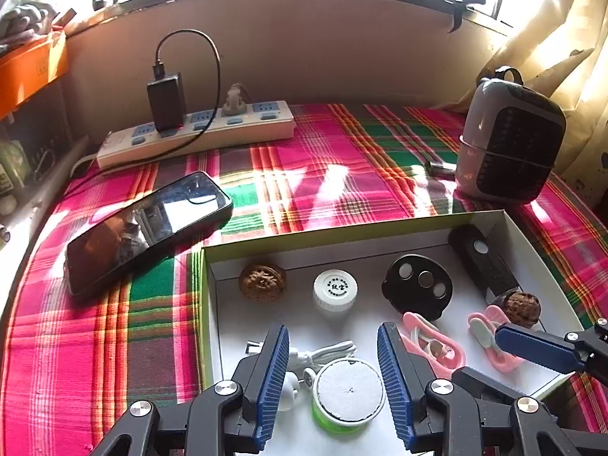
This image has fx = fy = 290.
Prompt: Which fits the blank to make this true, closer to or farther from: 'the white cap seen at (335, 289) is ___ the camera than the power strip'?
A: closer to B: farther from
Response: A

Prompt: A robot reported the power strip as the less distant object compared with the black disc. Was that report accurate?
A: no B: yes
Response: A

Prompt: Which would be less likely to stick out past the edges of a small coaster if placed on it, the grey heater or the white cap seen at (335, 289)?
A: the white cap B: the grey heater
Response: A

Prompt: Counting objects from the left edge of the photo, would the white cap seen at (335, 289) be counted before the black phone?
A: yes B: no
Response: B

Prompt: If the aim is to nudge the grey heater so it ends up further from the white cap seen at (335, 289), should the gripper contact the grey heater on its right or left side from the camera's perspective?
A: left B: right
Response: A

